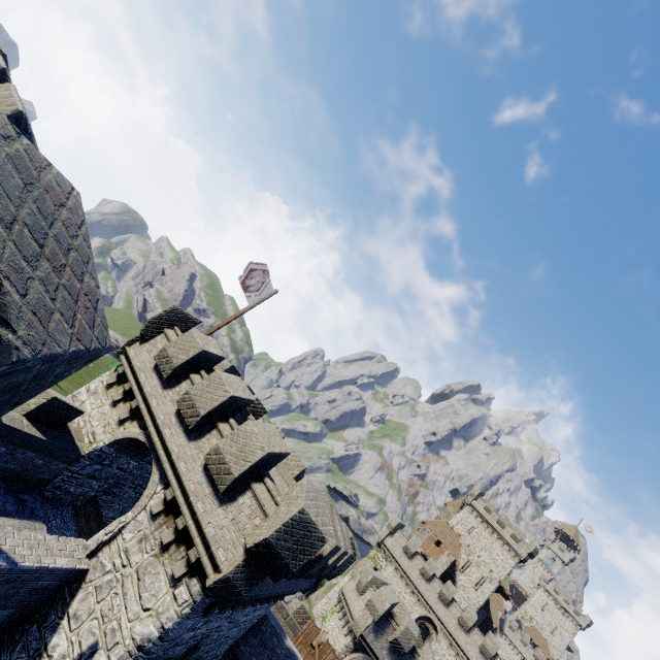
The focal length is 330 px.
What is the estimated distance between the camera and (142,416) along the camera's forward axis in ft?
39.9

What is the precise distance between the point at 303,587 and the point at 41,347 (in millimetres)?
17918

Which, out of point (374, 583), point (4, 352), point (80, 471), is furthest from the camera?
point (374, 583)

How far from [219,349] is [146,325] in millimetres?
3296

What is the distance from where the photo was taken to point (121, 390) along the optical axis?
44.1ft

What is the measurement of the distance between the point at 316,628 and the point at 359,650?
4134 mm

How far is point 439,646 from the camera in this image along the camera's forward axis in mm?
38469

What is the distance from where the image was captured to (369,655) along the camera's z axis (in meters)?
25.0

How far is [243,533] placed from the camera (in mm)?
9297

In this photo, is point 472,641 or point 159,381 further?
point 472,641

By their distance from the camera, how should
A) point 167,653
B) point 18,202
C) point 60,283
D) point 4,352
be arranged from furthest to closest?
point 167,653 > point 60,283 > point 18,202 > point 4,352

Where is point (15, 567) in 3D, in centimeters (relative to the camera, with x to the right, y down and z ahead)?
(-742, 562, 780)

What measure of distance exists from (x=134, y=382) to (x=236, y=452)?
19.6ft

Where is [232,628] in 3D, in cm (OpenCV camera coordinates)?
(-398, 1219, 1347)

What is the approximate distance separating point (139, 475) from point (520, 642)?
4030 inches

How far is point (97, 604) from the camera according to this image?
9.19m

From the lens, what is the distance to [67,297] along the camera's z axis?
6.82 ft

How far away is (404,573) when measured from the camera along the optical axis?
140 ft

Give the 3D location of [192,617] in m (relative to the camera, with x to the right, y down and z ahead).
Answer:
(-3.80, 7.93, 9.11)

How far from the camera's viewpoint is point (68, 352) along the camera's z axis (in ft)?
6.44

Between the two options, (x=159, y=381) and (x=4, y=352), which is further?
(x=159, y=381)

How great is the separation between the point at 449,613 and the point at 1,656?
46.2 m

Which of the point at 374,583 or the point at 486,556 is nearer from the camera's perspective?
the point at 374,583
